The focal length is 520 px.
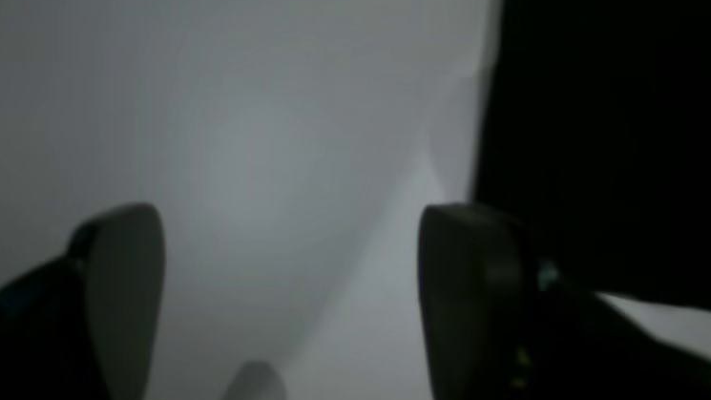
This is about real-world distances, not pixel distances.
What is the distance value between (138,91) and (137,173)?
0.041 meters

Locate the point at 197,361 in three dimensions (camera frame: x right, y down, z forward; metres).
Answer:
(-0.063, 0.064, 0.196)

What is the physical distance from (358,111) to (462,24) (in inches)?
2.61

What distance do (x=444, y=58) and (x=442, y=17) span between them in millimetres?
22

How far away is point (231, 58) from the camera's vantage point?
242 mm

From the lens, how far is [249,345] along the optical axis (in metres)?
0.199

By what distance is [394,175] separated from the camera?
0.226m

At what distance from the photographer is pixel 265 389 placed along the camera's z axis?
194 millimetres

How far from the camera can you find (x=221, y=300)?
0.672 ft

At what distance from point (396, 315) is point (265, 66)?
0.127 m

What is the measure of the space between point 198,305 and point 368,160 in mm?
94

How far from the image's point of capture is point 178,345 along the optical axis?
19.8 cm

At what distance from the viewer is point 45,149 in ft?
0.729

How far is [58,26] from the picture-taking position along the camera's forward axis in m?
0.244

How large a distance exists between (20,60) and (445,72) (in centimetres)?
19.9

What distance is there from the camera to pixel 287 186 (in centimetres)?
22.2

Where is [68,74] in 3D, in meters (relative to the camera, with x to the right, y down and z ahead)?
(-0.135, -0.059, 0.236)

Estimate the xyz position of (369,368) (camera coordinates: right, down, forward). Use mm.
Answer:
(5, 66, 199)
